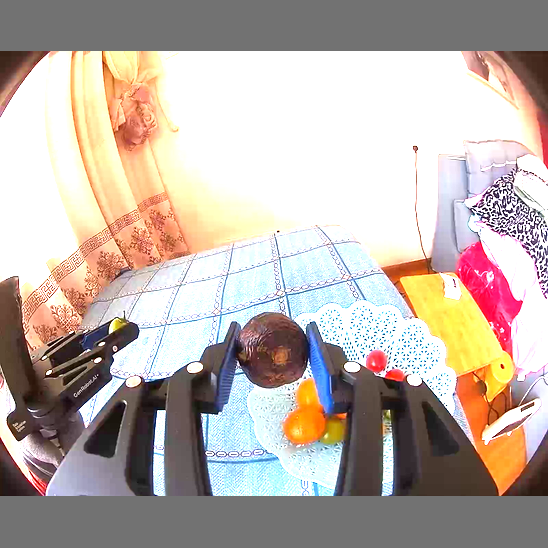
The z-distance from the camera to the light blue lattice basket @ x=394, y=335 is 23 cm.
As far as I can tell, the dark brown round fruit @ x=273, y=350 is 10 cm from the camera.
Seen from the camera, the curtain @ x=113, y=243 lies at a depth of 65 cm.
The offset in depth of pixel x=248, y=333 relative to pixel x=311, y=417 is -5 cm.
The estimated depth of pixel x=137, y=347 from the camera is 35 cm.
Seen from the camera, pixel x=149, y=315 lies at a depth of 42 cm.
